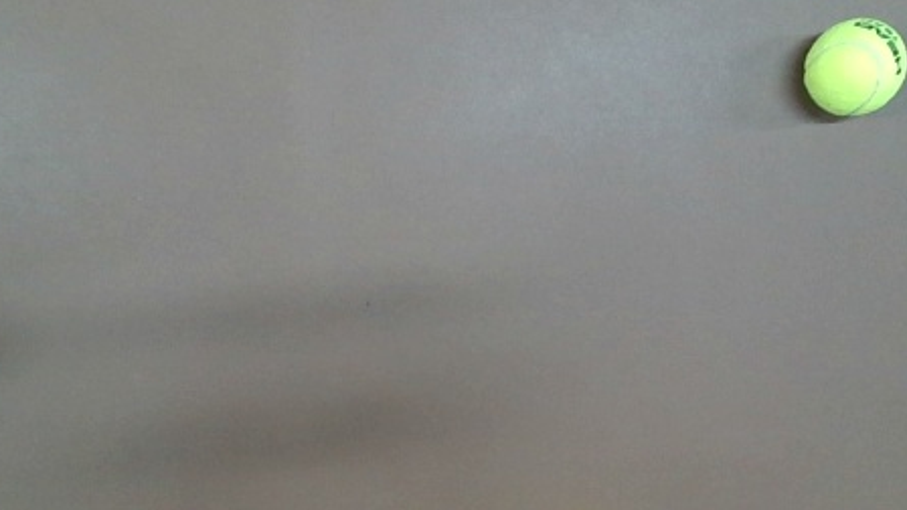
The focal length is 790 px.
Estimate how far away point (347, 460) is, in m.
0.662
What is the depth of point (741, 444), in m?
0.651
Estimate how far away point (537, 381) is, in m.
0.644
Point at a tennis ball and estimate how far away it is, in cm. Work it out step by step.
Position in the image: (857, 63)
Endpoints: (856, 19), (856, 114)
Apparent size = 114 - 19 = 95 px
Real size ~ 6.5 cm
Depth = focal length * real size / apparent size = 790 * 6.5 / 95 = 54.1 cm
